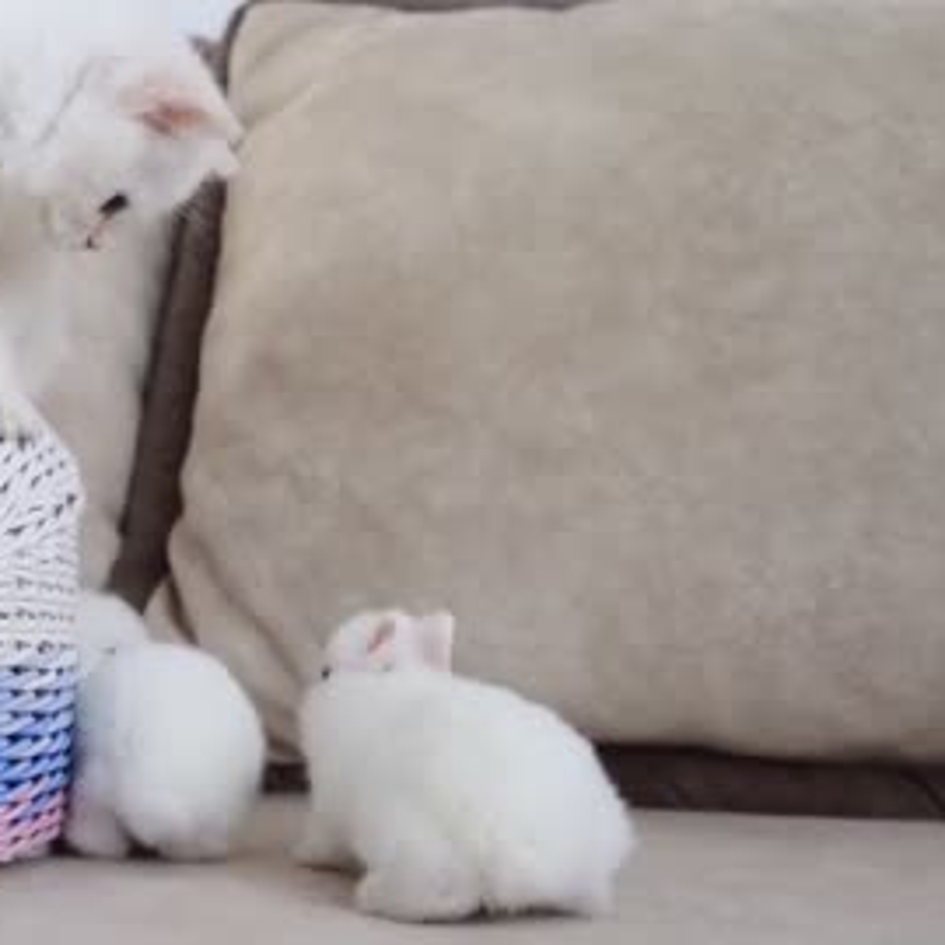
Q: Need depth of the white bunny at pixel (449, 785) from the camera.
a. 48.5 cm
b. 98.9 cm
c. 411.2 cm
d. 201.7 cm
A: b
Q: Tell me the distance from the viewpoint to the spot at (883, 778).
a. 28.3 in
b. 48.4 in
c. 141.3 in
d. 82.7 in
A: b
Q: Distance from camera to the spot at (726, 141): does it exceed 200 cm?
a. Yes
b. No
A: b
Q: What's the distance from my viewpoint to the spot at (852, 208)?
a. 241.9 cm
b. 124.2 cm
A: b
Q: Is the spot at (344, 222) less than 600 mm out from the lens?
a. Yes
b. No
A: b
